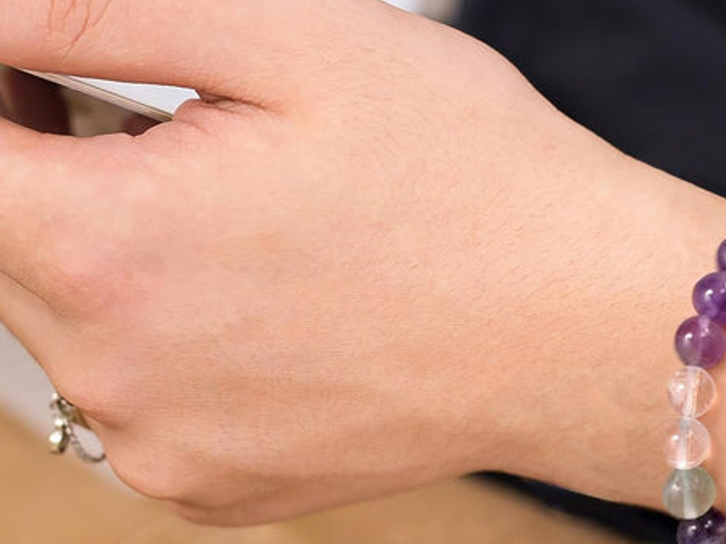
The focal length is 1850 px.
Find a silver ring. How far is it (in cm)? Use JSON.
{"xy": [70, 431], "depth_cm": 30.7}
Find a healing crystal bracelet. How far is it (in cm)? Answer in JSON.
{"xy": [699, 392], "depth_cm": 28.7}
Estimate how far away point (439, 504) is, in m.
0.372
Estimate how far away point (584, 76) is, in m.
0.385
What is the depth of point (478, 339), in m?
0.287
